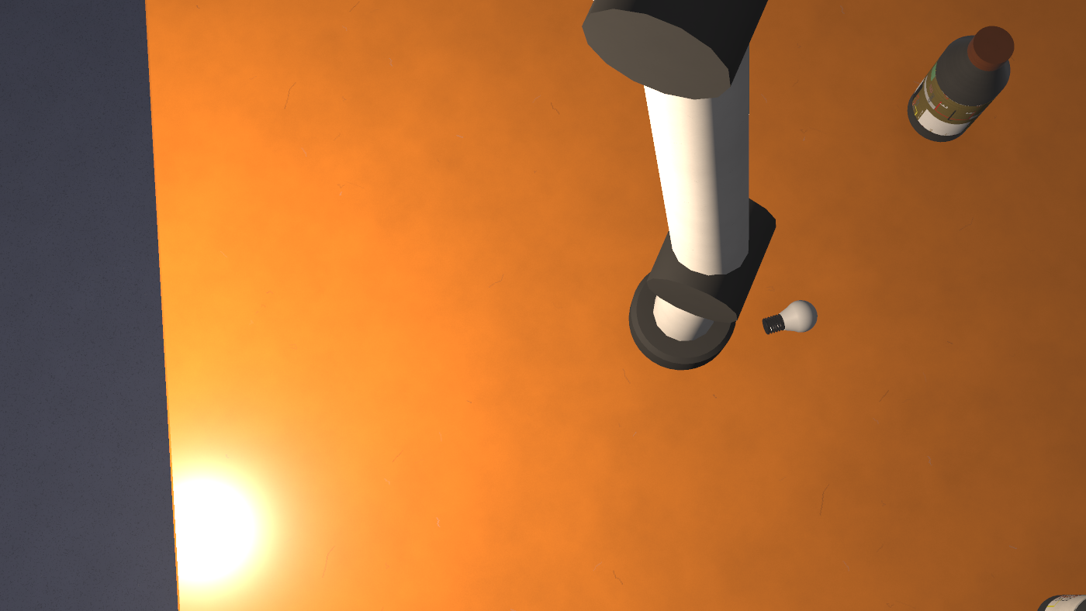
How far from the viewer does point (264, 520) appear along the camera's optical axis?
958mm

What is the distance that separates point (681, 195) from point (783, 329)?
0.358 m

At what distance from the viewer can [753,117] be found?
1.032m

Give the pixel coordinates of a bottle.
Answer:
[961,84]

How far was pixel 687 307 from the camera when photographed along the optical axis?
81.1 centimetres

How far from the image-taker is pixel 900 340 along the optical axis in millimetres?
988

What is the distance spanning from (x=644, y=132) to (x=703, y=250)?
32.7cm

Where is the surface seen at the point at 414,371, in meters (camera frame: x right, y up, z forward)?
(-0.102, -0.053, 0.984)

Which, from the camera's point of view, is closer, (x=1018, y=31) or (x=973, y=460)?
(x=973, y=460)

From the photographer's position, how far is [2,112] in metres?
1.923

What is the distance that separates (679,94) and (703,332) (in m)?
0.448

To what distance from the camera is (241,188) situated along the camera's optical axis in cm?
101.9

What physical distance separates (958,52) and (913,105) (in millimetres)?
89

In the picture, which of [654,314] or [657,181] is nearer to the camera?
[654,314]

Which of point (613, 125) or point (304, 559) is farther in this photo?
point (613, 125)

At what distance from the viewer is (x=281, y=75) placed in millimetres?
1042

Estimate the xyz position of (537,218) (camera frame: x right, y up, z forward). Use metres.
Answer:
(-0.004, 0.071, 1.013)

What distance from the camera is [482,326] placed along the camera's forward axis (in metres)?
0.992
